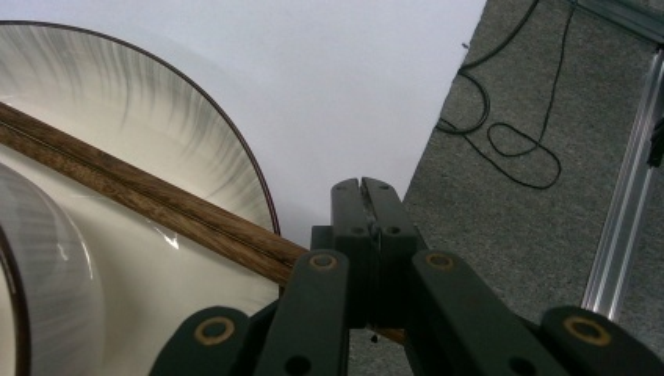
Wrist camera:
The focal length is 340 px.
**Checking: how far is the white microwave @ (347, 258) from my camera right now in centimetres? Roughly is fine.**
I can't answer that: there isn't a white microwave in the photo.

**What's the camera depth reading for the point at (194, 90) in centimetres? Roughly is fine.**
12 cm

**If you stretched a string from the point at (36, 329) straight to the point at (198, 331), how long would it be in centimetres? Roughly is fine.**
4 cm

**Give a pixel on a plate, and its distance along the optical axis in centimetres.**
(180, 133), 13 cm

